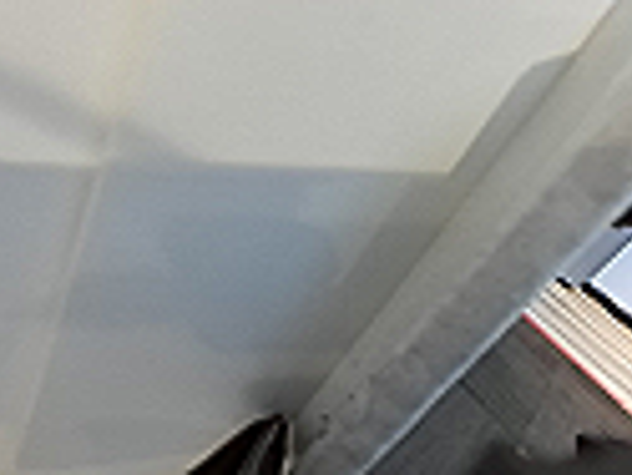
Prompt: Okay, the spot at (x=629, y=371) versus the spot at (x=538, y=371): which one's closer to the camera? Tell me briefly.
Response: The spot at (x=538, y=371), by the look of it.

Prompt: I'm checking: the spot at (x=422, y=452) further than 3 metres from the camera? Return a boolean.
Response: false

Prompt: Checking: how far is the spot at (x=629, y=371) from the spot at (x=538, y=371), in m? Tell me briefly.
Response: Roughly 0.81 metres in a straight line.

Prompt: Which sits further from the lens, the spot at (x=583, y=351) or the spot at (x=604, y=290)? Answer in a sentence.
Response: I think the spot at (x=604, y=290).

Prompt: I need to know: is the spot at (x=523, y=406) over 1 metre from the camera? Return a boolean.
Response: true

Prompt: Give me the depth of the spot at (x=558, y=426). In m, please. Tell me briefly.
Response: Around 1.81 metres.

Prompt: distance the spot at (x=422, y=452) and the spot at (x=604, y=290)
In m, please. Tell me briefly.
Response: About 2.42 metres.

